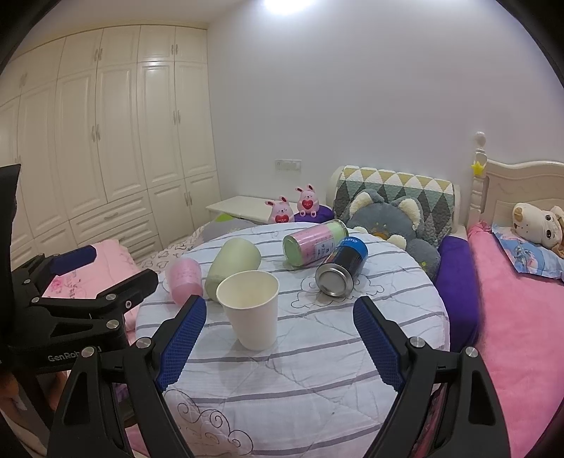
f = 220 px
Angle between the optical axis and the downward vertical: 68°
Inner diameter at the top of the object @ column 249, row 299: 6.6 cm
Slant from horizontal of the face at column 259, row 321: 83°
